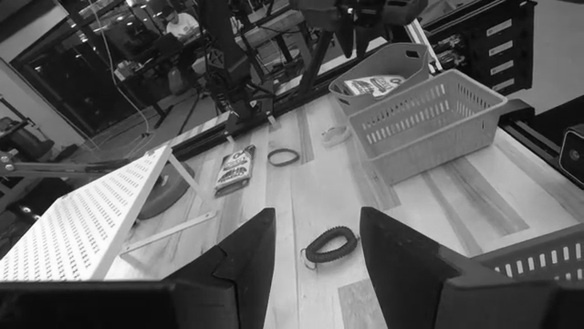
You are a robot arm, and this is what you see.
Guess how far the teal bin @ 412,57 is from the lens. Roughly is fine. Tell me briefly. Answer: Somewhere near 51 centimetres.
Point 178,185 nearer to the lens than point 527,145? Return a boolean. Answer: false
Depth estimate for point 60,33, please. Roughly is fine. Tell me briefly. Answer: Around 368 centimetres.
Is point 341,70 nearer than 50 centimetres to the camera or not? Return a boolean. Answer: false
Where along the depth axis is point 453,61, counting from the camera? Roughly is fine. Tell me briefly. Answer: About 62 centimetres.
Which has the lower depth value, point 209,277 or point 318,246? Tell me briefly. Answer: That would be point 209,277.
